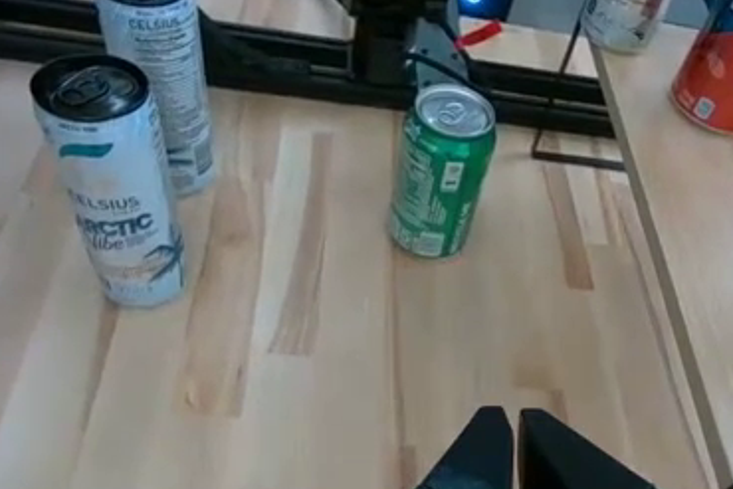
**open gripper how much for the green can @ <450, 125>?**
Roughly 6.0 cm

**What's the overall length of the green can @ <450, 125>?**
Roughly 12.7 cm

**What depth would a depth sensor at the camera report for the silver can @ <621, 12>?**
Roughly 45.9 cm

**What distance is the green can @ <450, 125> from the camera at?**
Roughly 42.1 cm

